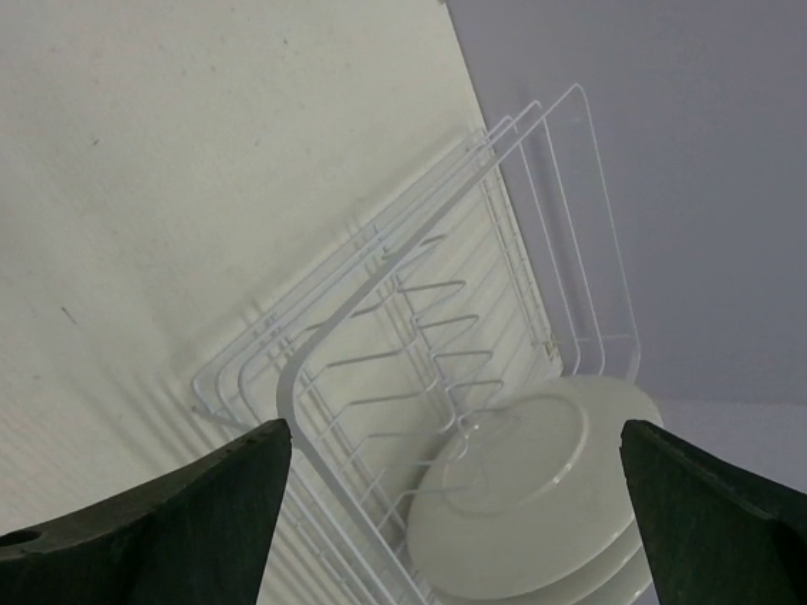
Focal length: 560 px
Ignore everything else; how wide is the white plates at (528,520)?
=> 18.6 cm or so.
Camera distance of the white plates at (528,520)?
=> Close to 33.9 cm.
